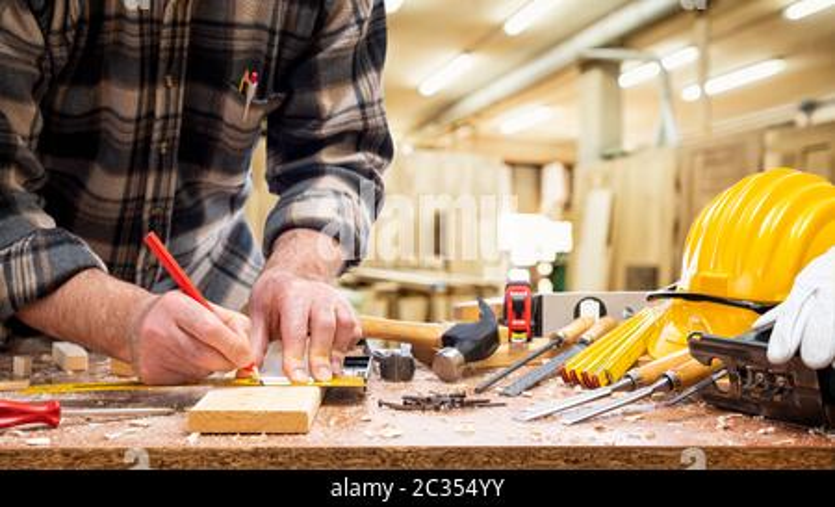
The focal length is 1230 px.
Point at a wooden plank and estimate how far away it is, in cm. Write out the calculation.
Location: (256, 411)
Edge pixels: (188, 415), (320, 403)
Apparent size = sqrt((320 - 188)^2 + (415 - 403)^2) = 133 px
Actual size: about 9.7 cm
Distance = focal length * actual size / apparent size = 1230 * 9.7 / 133 = 89.7 cm
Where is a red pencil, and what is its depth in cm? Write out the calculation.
Location: (182, 281)
Edge pixels: (149, 233), (256, 377)
Apparent size = sqrt((256 - 149)^2 + (377 - 233)^2) = 179 px
Actual size: about 15.3 cm
Distance = focal length * actual size / apparent size = 1230 * 15.3 / 179 = 105.1 cm
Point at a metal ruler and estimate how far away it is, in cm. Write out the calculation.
Location: (344, 379)
Edge pixels: (17, 390), (366, 376)
Apparent size = sqrt((366 - 17)^2 + (390 - 376)^2) = 349 px
Actual size: about 31.4 cm
Distance = focal length * actual size / apparent size = 1230 * 31.4 / 349 = 110.7 cm
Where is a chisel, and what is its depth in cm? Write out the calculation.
Location: (607, 390)
Edge pixels: (518, 420), (689, 357)
Apparent size = sqrt((689 - 518)^2 + (420 - 357)^2) = 182 px
Actual size: about 15.7 cm
Distance = focal length * actual size / apparent size = 1230 * 15.7 / 182 = 106.1 cm
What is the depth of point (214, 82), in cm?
136.2
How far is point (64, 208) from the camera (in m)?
1.38
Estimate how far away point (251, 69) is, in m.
1.36
